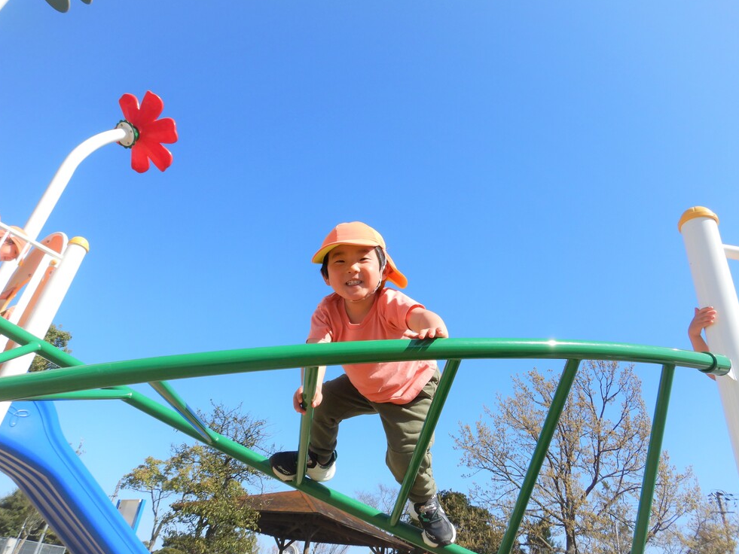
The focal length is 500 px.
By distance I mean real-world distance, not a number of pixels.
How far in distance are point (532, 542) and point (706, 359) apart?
12490mm

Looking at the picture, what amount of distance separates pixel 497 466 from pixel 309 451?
1152 centimetres

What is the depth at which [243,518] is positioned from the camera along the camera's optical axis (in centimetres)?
1036

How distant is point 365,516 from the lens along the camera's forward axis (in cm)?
143

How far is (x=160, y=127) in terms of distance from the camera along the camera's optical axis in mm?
3995

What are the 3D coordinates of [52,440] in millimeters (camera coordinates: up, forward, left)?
(-885, 2705, 1712)

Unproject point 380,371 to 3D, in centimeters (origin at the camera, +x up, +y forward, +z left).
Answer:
(-26, 138, -3)

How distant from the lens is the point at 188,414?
1487 millimetres

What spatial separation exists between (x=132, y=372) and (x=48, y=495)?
2533 mm

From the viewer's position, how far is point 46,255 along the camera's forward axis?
8.78 ft

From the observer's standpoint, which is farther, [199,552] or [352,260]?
[199,552]

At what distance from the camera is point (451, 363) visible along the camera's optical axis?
921 mm

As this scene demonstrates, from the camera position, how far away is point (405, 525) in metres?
1.39

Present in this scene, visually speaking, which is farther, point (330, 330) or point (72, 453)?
point (72, 453)

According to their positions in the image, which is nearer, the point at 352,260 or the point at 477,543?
the point at 352,260

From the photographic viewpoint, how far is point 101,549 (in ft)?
9.07

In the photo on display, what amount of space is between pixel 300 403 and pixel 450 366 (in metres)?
0.40

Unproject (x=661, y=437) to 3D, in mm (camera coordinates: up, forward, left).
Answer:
(-331, 1036, -599)

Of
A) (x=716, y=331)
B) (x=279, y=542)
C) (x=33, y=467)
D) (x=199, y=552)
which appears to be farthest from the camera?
(x=279, y=542)

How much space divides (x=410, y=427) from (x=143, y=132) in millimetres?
3547

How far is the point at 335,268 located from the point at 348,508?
2.23 ft

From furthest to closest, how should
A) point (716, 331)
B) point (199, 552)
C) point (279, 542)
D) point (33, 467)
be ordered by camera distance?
point (279, 542)
point (199, 552)
point (33, 467)
point (716, 331)

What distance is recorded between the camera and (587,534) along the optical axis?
35.6 feet
